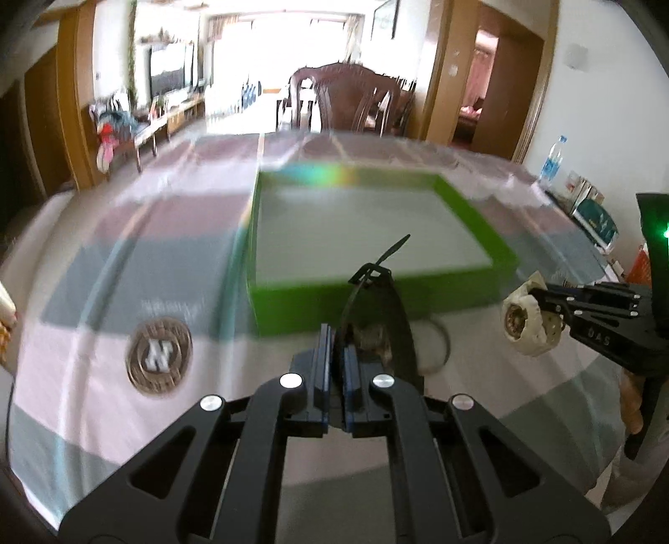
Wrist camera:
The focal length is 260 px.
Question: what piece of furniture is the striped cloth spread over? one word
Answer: table

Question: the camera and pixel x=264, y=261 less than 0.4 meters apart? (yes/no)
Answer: yes

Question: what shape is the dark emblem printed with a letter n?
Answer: round, like a coin

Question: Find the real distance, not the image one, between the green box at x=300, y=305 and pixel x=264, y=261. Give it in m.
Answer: It comes to 0.11 meters.

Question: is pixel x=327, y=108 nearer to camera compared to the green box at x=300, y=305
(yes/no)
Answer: no

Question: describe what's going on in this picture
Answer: a black gripper reaches over a table with a striped cloth and a shallow green-sided box with a pale inside, while another gripper on the right holds a whitish roll, with a bright living area behind.

